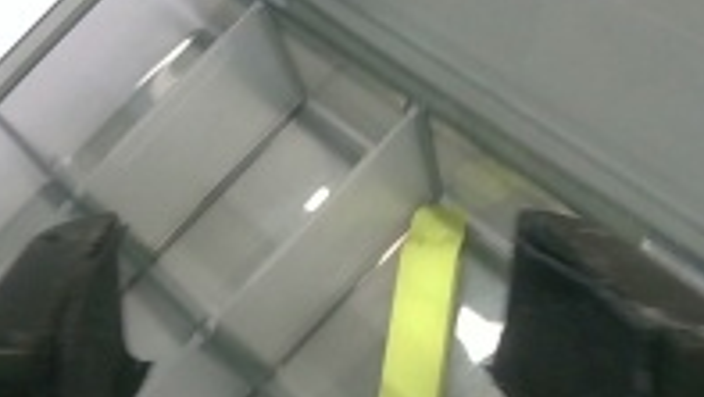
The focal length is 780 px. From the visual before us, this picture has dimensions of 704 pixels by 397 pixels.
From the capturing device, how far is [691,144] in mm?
195

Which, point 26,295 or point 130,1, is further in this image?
point 130,1

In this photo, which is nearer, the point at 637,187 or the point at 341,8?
the point at 637,187

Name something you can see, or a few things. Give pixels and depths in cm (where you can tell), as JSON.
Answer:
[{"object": "open organiser box", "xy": [41, 219]}, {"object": "yellow strip", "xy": [409, 345], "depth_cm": 17.4}]

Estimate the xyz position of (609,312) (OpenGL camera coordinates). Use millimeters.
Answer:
(26, -12, -83)

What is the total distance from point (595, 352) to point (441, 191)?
0.114m

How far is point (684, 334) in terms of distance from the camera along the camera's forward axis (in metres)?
0.076

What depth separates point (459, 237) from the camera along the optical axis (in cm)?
18.9

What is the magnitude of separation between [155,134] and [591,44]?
11.4cm

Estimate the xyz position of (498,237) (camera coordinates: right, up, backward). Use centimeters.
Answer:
(3.5, -1.0, -19.4)

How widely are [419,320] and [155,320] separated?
7.3cm

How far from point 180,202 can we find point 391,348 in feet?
0.233

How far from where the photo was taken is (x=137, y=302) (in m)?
0.205

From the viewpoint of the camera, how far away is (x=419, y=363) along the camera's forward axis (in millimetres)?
172

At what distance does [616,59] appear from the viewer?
0.210 metres

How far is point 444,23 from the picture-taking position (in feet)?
0.738

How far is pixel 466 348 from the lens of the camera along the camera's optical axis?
0.600 feet
